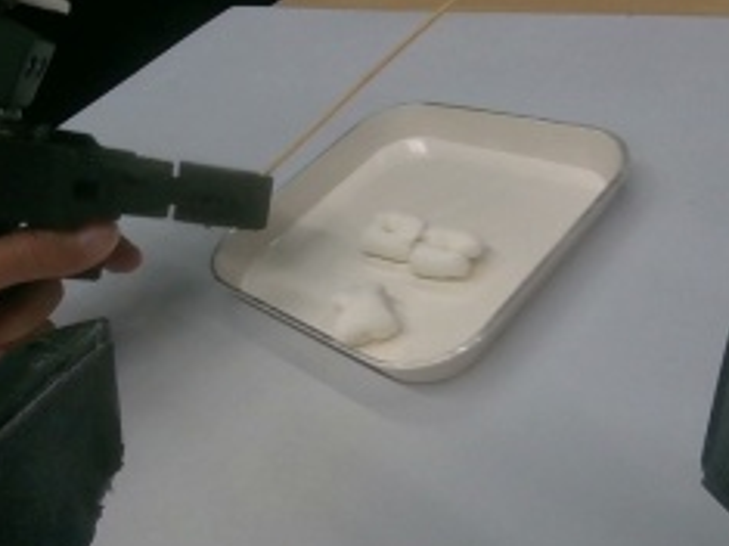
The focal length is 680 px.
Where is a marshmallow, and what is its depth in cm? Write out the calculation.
Position in the image: (364, 314)
Opposite edges: (336, 316), (395, 316)
Span in the image = 395 - 336 = 59 px
Physical span ≈ 2.3 cm
Distance from the camera = focal length · physical span / span in the image = 680 · 2.3 / 59 = 26.5 cm
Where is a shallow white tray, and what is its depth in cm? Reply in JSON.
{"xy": [510, 178], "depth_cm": 31.7}
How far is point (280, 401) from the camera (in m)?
0.266
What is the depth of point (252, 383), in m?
0.279
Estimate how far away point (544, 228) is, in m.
0.285
